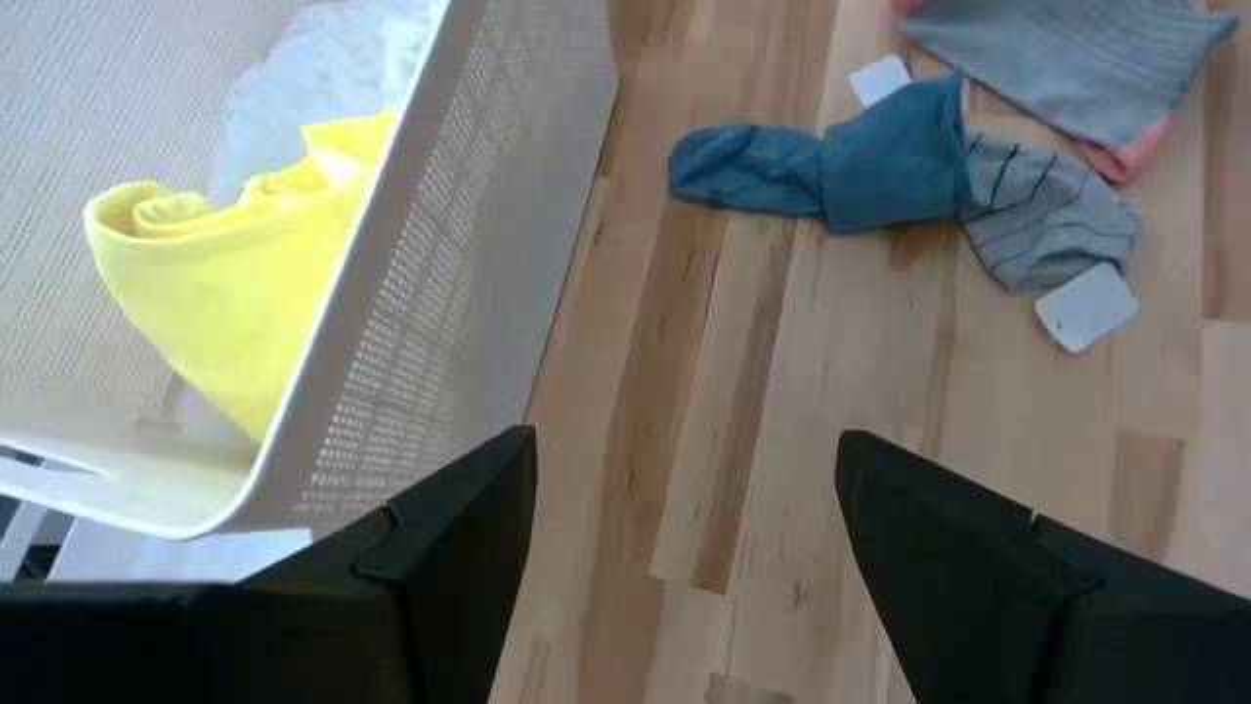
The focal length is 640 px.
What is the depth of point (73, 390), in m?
0.384
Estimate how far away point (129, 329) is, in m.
0.409
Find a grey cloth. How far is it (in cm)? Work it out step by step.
Position in the image: (1052, 223)
Endpoints: (1025, 287), (1062, 158)
Apparent span = sqrt((1062 - 1025)^2 + (287 - 158)^2) = 134 px
Physical span ≈ 8.0 cm
Depth = focal length * physical span / apparent span = 640 * 8.0 / 134 = 38.2 cm
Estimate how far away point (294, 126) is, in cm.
39.2
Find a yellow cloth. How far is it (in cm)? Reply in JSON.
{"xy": [219, 274], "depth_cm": 27.5}
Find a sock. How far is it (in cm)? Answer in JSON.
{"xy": [1091, 61], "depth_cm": 38.3}
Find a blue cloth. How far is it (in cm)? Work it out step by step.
Position in the image: (874, 176)
Endpoints: (691, 200), (964, 142)
Apparent span = sqrt((964 - 691)^2 + (200 - 142)^2) = 279 px
Physical span ≈ 16.3 cm
Depth = focal length * physical span / apparent span = 640 * 16.3 / 279 = 37.4 cm
